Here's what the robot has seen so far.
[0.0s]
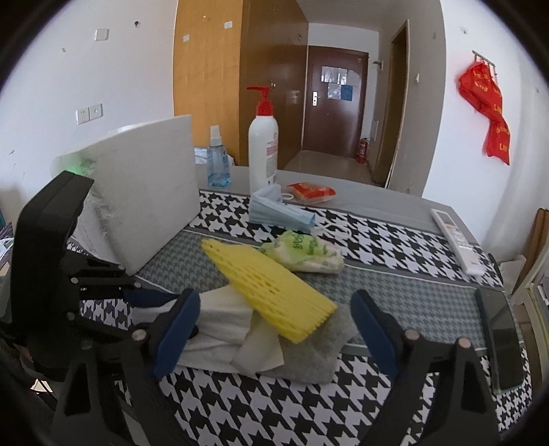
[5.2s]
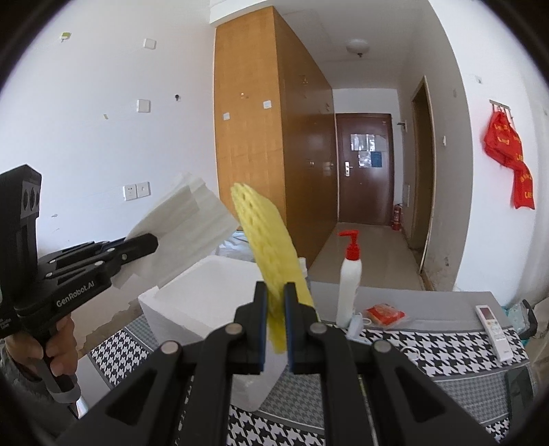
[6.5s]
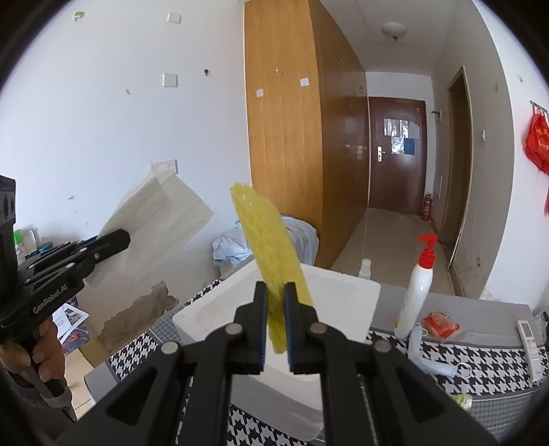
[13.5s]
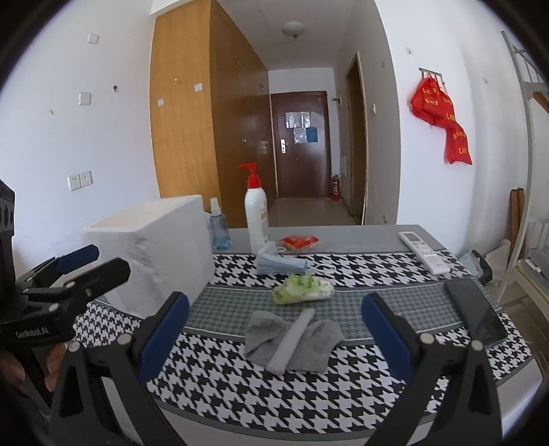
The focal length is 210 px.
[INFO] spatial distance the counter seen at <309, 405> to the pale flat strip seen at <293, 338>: 0.087 meters
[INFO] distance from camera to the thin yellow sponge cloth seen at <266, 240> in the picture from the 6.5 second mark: 0.127 meters
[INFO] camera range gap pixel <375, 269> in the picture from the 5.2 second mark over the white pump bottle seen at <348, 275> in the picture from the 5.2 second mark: 1.704 meters
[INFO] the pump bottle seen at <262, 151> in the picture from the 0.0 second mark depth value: 0.320 meters
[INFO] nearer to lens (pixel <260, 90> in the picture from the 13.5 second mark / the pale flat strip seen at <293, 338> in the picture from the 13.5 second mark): The pale flat strip seen at <293, 338> in the picture from the 13.5 second mark
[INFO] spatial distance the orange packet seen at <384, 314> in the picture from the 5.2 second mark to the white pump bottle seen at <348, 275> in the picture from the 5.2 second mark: 0.136 meters
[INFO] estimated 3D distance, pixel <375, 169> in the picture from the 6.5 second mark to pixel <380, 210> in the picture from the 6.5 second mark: 0.732 meters
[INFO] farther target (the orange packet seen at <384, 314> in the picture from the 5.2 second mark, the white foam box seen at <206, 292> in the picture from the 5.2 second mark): The orange packet
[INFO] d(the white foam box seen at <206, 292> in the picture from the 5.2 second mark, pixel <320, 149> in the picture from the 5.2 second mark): 2.423 meters
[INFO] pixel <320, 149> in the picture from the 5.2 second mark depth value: 2.359 meters
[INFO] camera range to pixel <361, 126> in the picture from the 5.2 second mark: 3.123 meters
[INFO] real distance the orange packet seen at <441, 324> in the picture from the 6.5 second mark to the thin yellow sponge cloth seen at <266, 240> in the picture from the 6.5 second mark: 0.400 meters
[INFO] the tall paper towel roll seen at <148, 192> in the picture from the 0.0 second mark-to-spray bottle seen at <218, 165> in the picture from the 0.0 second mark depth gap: 0.179 meters
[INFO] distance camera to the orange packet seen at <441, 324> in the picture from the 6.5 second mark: 0.281 meters
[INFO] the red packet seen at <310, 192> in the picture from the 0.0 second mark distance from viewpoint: 0.355 meters
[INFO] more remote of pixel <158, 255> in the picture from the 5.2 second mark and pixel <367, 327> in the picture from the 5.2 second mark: Pixel <367, 327> in the picture from the 5.2 second mark
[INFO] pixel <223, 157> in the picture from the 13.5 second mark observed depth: 1.536 meters
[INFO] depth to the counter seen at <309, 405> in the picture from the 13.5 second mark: 0.159 meters
